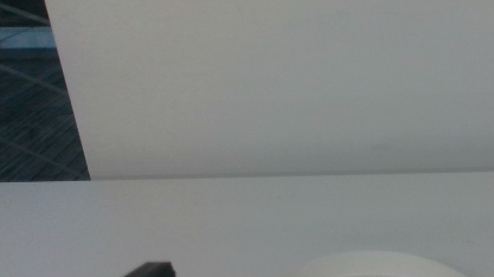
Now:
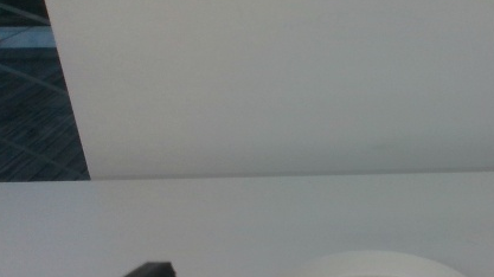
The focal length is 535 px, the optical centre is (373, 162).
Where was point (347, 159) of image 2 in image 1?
[348, 159]
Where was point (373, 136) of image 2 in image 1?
[374, 136]
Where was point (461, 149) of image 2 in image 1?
[462, 149]
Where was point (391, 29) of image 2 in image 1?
[391, 28]
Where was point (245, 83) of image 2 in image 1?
[246, 83]
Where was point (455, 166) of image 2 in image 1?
[456, 166]
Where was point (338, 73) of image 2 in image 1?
[338, 73]
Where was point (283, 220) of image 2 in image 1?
[284, 220]
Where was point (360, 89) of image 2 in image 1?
[361, 89]
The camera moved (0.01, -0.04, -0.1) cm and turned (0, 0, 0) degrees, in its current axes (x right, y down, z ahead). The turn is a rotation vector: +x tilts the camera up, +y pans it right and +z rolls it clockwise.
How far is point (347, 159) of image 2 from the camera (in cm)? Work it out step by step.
Match in image 1: (348, 159)
Lens distortion: small
With the camera's turn undone = (348, 159) rotated by (0, 0, 0) degrees = (348, 159)
Shift in x = 348 − 347 = 1 px, too small to triangulate
Depth by eye ≈ 65.7 cm
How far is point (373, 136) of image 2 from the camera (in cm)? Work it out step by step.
Match in image 1: (374, 136)
Lens distortion: small
With the camera's turn undone = (374, 136) rotated by (0, 0, 0) degrees = (374, 136)
Shift in x = 374 − 373 = 1 px, too small to triangulate
Depth by eye ≈ 64.6 cm
